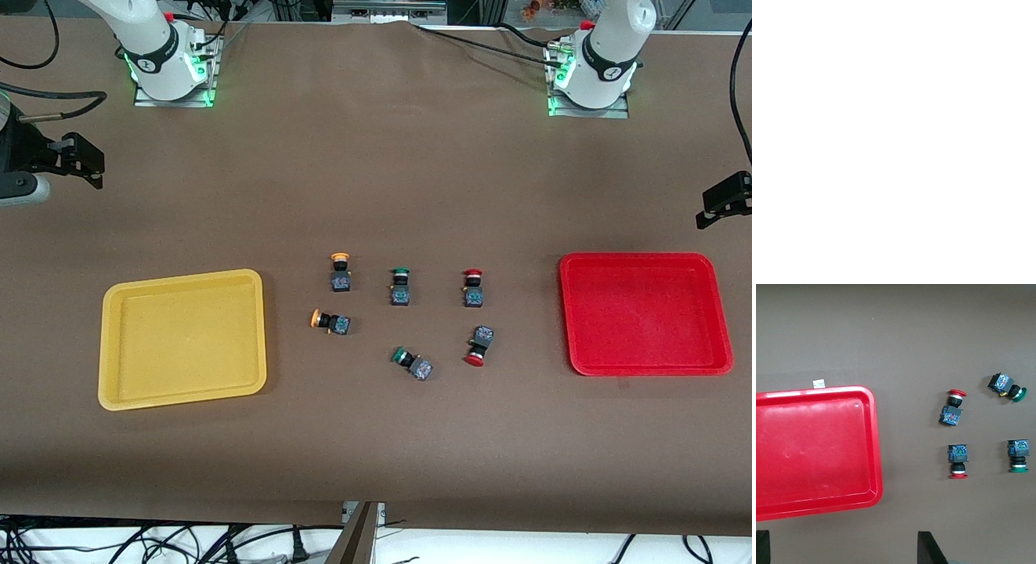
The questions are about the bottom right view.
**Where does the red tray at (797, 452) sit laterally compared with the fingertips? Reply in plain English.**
Lining my fingers up with the red tray at (797, 452) takes a sideways move of 132 mm left.

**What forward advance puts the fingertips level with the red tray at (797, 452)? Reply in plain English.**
Counting only the direction the gripper points, the red tray at (797, 452) is ahead of the jaw tips by 399 mm.

